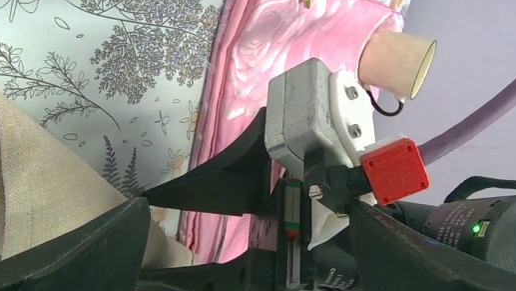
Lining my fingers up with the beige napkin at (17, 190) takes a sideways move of nine centimetres to the left.
